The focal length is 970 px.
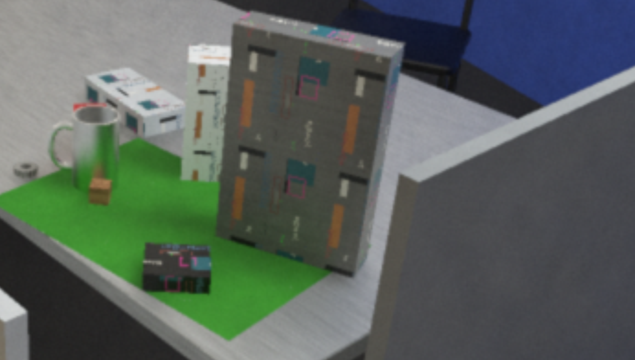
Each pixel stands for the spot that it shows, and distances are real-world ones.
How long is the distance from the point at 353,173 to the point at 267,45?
0.614 ft

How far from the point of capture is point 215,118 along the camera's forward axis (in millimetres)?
1390

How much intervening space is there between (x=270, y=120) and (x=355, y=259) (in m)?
0.21

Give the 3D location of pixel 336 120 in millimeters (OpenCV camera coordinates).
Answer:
(22, -71, 1171)

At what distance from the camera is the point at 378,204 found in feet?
4.72

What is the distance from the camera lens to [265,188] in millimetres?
1244

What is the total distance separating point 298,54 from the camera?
1152 mm

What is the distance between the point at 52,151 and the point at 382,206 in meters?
0.48

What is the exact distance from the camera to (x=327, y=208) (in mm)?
1225

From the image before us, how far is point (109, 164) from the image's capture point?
4.434ft

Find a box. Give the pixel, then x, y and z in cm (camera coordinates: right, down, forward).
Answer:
(136, 101), at (-29.6, -12.8, 156.9)

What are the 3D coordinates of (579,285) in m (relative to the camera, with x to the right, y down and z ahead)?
(0.309, 0.126, 1.201)

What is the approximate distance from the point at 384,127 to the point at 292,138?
112 mm

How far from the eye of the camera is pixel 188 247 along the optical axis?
4.012 feet

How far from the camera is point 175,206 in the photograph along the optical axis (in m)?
1.36
